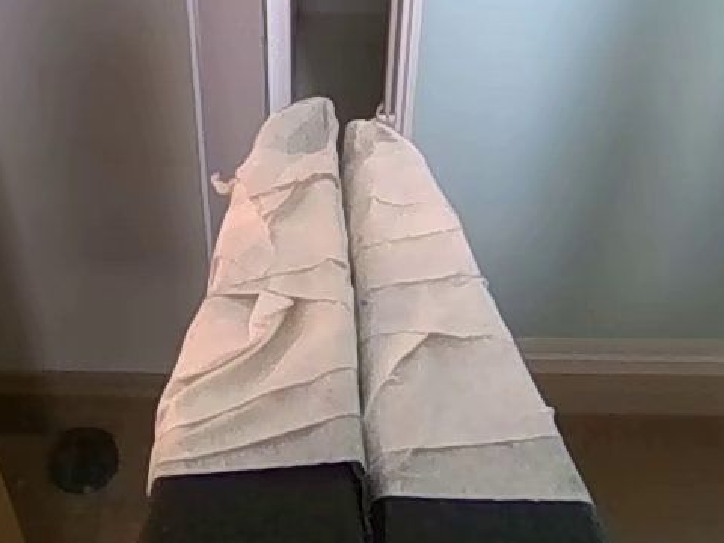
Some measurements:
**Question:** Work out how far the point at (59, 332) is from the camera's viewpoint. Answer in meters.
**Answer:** Somewhere near 0.849 meters.

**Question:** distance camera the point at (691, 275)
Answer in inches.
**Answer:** Roughly 33.9 inches from the viewpoint.

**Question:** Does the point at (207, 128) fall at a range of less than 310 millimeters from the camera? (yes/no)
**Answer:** no

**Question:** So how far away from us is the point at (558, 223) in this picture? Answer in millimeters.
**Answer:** 809 millimeters, roughly.

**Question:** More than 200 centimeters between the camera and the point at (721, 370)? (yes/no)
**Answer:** no

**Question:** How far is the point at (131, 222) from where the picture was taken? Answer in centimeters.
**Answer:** I'd estimate 75.7 centimeters.

